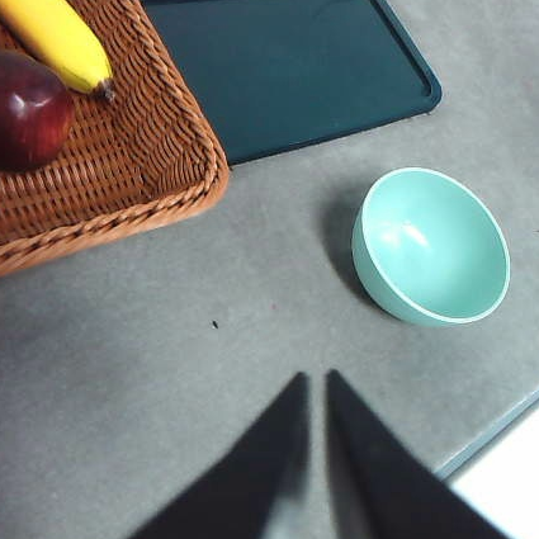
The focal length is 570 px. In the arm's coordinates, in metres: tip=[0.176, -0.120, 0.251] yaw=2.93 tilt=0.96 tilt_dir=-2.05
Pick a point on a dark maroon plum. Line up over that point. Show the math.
Dark maroon plum: at (12, 108)
Spot straight below the gripper: (171, 522)
Offset right in the image ≈ -0.116 m
Offset up in the image ≈ 0.185 m
Image right, in the arm's axes = (cos(yaw), sin(yaw)) = (cos(2.93), sin(2.93)) = (-0.978, 0.210)
Image up, in the arm's axes = (-sin(yaw), cos(yaw)) = (-0.210, -0.978)
Move = offset right · image right + offset up · image up = -0.116 · (-0.978, 0.210) + 0.185 · (-0.210, -0.978) = (0.075, -0.205) m
New position = tip + move = (0.176, -0.120) + (0.075, -0.205) = (0.251, -0.325) m
Distance to move = √(0.075² + (-0.205)²) = 0.218 m
Lined up before moving (within 0.02 m)? 0.218 ≥ 0.02, so no
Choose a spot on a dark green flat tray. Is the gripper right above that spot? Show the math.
Dark green flat tray: at (283, 60)
Spot straight below the gripper: (171, 522)
Offset right in the image ≈ 0.046 m
Offset up in the image ≈ 0.358 m
Image right, in the arm's axes = (cos(yaw), sin(yaw)) = (cos(2.93), sin(2.93)) = (-0.978, 0.210)
Image up, in the arm's axes = (-sin(yaw), cos(yaw)) = (-0.210, -0.978)
Move = offset right · image right + offset up · image up = 0.046 · (-0.978, 0.210) + 0.358 · (-0.210, -0.978) = (-0.120, -0.340) m
New position = tip + move = (0.176, -0.120) + (-0.120, -0.340) = (0.056, -0.460) m
Distance to move = √((-0.120)² + (-0.340)²) = 0.361 m
Lined up (within 0.02 m)? 0.361 ≥ 0.02, so no
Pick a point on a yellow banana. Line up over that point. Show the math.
Yellow banana: at (37, 9)
Spot straight below the gripper: (171, 522)
Offset right in the image ≈ -0.126 m
Offset up in the image ≈ 0.277 m
Image right, in the arm's axes = (cos(yaw), sin(yaw)) = (cos(2.93), sin(2.93)) = (-0.978, 0.210)
Image up, in the arm's axes = (-sin(yaw), cos(yaw)) = (-0.210, -0.978)
Move = offset right · image right + offset up · image up = -0.126 · (-0.978, 0.210) + 0.277 · (-0.210, -0.978) = (0.065, -0.297) m
New position = tip + move = (0.176, -0.120) + (0.065, -0.297) = (0.241, -0.417) m
Distance to move = √(0.065² + (-0.297)²) = 0.304 m
Lined up before moving (within 0.02 m)? 0.304 ≥ 0.02, so no
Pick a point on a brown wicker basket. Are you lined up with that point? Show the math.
Brown wicker basket: at (95, 184)
Spot straight below the gripper: (171, 522)
Offset right in the image ≈ -0.074 m
Offset up in the image ≈ 0.190 m
Image right, in the arm's axes = (cos(yaw), sin(yaw)) = (cos(2.93), sin(2.93)) = (-0.978, 0.210)
Image up, in the arm's axes = (-sin(yaw), cos(yaw)) = (-0.210, -0.978)
Move = offset right · image right + offset up · image up = -0.074 · (-0.978, 0.210) + 0.190 · (-0.210, -0.978) = (0.032, -0.201) m
New position = tip + move = (0.176, -0.120) + (0.032, -0.201) = (0.208, -0.321) m
Distance to move = √(0.032² + (-0.201)²) = 0.204 m
Lined up (within 0.02 m)? 0.204 ≥ 0.02, so no
